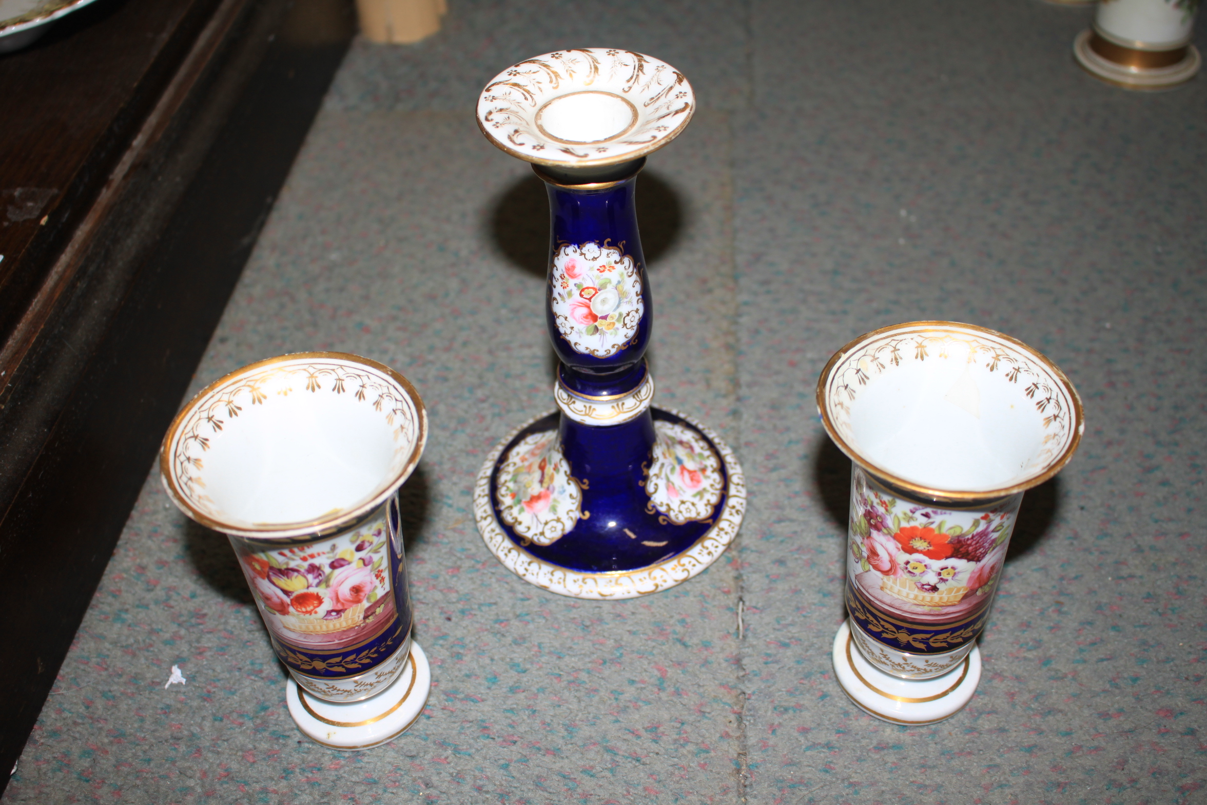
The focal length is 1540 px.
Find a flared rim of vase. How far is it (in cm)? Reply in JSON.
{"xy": [311, 523], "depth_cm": 47.9}
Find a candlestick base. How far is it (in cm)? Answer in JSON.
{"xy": [611, 511], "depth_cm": 60.8}
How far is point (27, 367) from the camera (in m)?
0.584
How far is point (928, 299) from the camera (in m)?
0.738
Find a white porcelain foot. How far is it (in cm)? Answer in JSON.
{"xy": [366, 711], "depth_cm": 55.8}
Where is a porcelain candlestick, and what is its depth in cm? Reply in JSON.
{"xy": [600, 328], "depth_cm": 55.3}
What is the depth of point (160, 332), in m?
0.678
